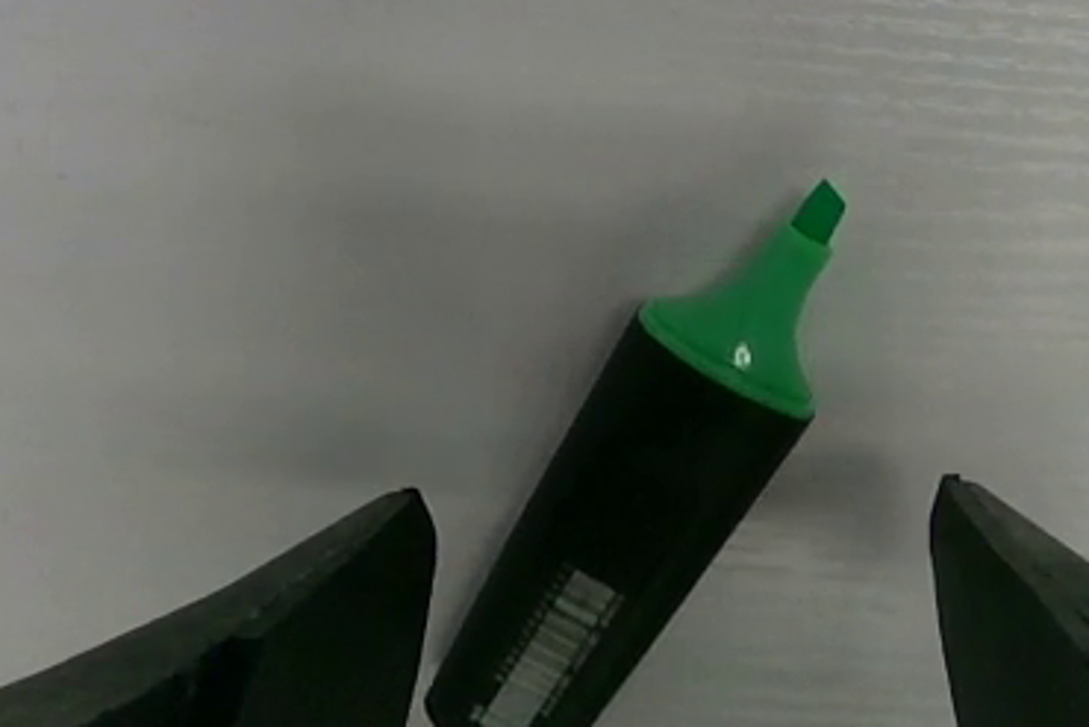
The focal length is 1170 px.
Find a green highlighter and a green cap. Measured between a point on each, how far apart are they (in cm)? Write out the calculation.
Green highlighter: pixel (699, 407), depth ≈ 15.2 cm
Green cap: pixel (731, 328), depth ≈ 15.2 cm
Gap across the image ≈ 1.1 cm
Depth gap = 15.2 - 15.2 = 0.0 cm
Distance = √(gap across the image² + depth gap²) = √(1.1² + 0.0²) = 1.1 cm
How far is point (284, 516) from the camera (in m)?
0.175
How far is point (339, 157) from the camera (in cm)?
15.8
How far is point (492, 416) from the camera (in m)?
0.169
